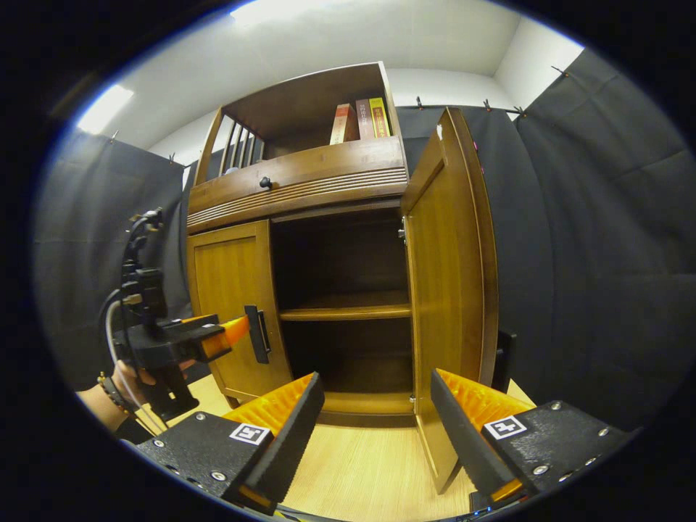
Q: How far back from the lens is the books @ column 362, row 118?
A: about 23.6 inches
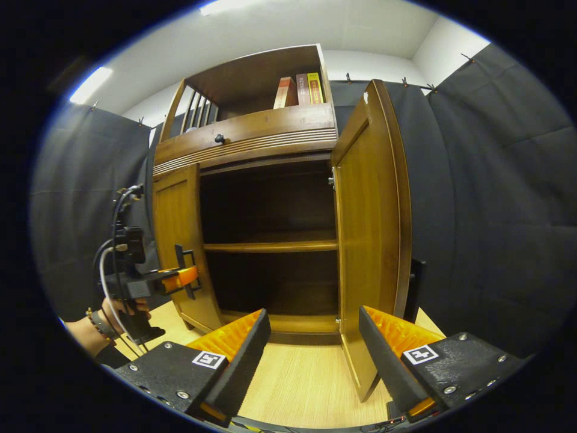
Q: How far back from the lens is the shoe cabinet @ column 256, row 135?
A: about 18.1 inches
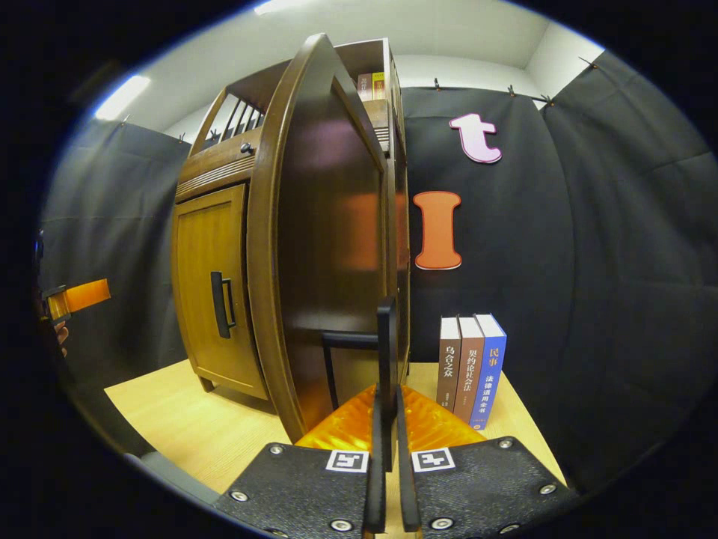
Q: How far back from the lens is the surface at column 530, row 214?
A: about 29.7 inches
